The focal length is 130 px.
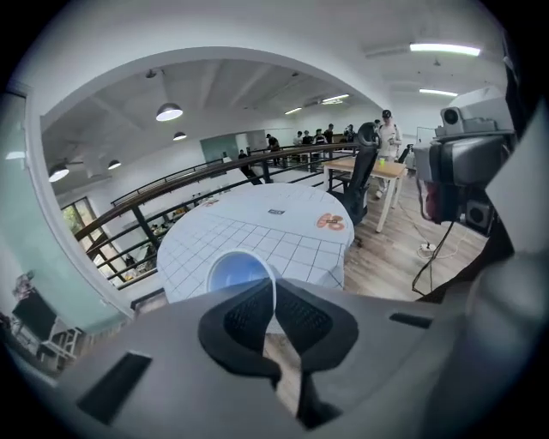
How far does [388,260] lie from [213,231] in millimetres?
1578

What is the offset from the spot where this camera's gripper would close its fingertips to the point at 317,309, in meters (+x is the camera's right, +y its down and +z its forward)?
(0.016, -0.004, -0.051)

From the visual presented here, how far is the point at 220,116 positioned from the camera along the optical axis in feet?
15.84

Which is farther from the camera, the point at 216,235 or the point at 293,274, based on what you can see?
the point at 216,235

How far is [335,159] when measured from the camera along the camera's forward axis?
6.131ft

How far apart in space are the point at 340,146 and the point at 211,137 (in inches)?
229.93

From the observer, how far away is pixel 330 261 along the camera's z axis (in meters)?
0.35

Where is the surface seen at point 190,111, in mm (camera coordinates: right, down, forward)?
(-3479, -4502, 3987)

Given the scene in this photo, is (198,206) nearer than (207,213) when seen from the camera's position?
No

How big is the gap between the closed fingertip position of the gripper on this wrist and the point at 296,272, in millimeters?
260

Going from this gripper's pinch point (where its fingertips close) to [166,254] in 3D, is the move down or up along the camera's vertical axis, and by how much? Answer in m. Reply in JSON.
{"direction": "down", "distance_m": 0.110}

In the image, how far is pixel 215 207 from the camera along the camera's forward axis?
837 mm

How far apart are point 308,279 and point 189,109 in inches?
272.80

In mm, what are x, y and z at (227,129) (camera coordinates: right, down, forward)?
(-2207, -4336, 5368)

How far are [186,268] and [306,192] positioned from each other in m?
0.78

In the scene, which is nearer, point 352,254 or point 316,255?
point 316,255

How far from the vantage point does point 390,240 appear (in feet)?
4.05

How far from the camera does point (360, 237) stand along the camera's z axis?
1.38 metres

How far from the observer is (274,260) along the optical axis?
39.4cm

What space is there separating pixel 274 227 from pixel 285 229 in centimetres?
4.7

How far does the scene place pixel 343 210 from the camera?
58.3 cm

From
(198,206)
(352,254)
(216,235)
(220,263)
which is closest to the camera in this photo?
(220,263)

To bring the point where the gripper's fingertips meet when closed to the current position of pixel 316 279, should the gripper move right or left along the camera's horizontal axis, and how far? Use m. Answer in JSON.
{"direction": "right", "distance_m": 0.108}

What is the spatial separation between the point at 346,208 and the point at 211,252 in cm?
103.2

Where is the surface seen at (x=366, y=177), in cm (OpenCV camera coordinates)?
(80.5, -34.8, 94.8)

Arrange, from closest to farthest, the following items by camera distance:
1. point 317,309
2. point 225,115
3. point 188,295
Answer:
point 317,309 → point 188,295 → point 225,115

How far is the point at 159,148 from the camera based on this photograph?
420.2 cm
